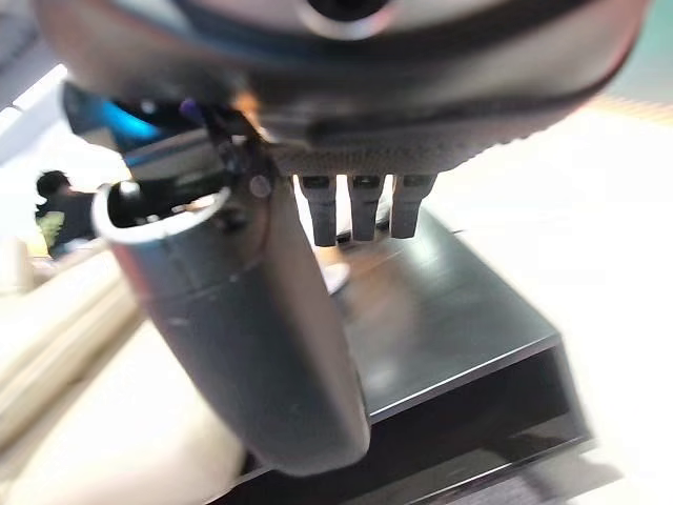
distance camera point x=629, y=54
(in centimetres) I'd estimate 4.8 cm.
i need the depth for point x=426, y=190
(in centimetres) Close to 12.3 cm.
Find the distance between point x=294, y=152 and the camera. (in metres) About 0.073 m.
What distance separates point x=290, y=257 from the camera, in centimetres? Roughly 6.1 cm from the viewpoint.
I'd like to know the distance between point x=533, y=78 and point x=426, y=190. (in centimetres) I'd say 7.6 cm.
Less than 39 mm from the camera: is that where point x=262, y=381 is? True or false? false
